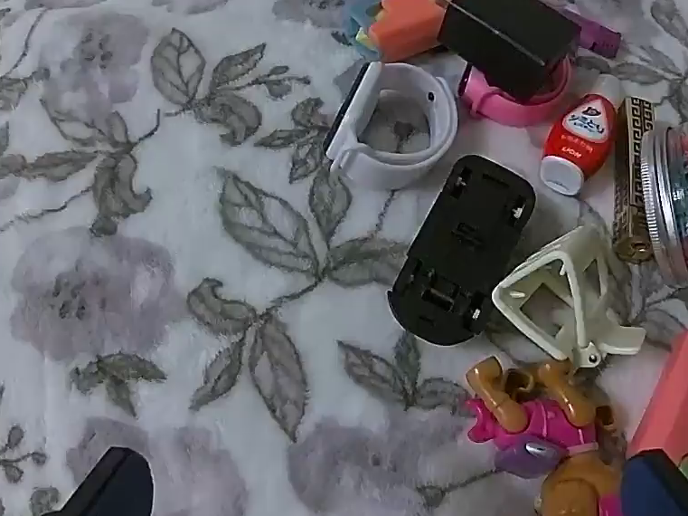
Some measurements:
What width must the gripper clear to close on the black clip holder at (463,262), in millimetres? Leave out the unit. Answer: 35
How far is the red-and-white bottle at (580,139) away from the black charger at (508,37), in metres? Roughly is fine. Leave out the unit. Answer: 0.05
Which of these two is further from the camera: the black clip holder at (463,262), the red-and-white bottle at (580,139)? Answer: red-and-white bottle
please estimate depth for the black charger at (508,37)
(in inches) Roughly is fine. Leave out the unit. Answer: 8
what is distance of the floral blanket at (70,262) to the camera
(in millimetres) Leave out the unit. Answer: 198
